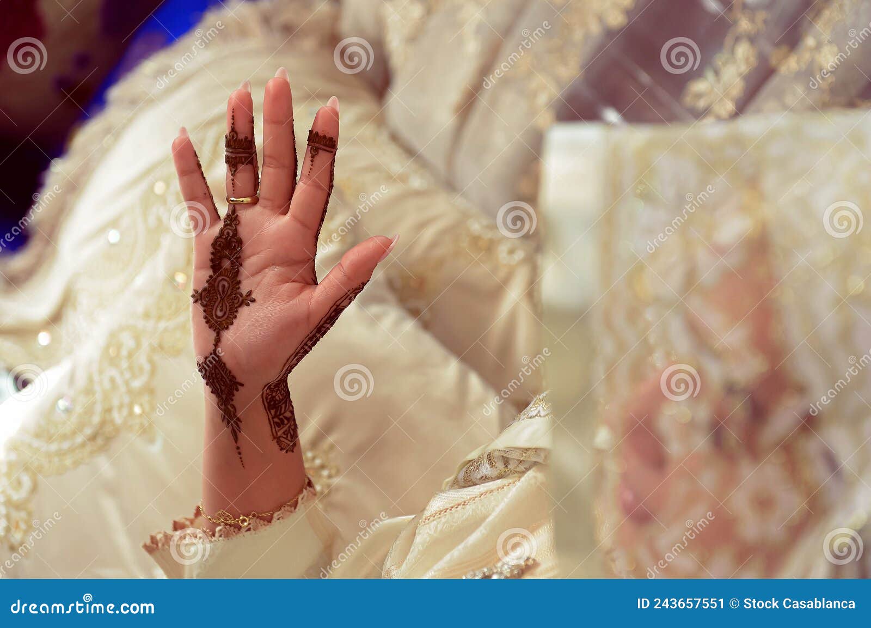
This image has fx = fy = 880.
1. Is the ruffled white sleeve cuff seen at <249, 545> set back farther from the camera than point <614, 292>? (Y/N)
Y
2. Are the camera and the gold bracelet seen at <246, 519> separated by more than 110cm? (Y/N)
N
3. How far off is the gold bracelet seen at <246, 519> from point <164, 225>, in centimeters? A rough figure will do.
21cm
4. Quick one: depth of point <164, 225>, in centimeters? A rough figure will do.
58cm
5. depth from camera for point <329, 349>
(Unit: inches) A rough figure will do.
21in
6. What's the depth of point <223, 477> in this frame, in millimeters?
500mm
